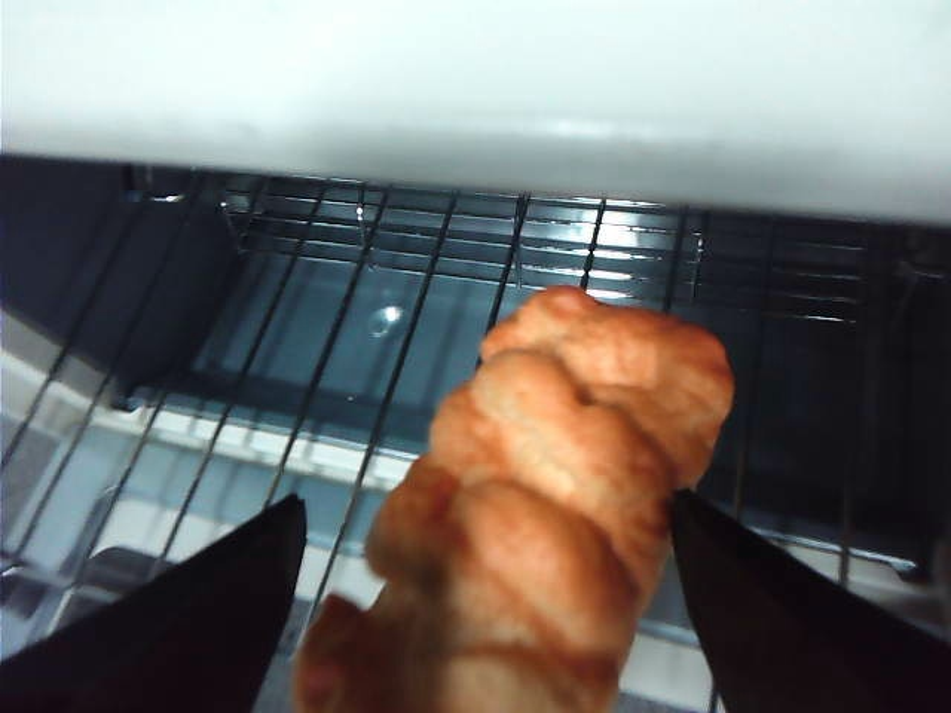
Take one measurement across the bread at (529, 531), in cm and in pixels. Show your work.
Physical size ≈ 5.0 cm
Opposite edges: (403, 481), (655, 582)
Size in the image = sqrt((655 - 403)^2 + (582 - 481)^2) = 271 px
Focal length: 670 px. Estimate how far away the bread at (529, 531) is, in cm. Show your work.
Distance from the camera = focal length * physical size / size in the image = 670 * 5.0 / 271 = 12.4 cm
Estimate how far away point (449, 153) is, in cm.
7.2
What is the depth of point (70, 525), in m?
0.231
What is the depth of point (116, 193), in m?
0.233
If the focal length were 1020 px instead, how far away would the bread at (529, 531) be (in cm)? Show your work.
Distance from the camera = focal length * physical size / size in the image = 1020 * 5.0 / 271 = 18.8 cm
